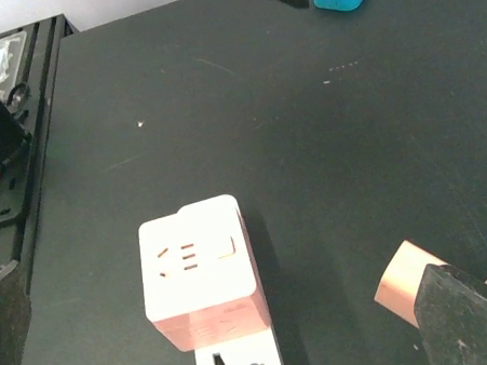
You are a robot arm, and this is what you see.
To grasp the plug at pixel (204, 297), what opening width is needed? Approximately 0.061 meters.
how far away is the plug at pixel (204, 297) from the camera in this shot Maybe 0.215 meters.
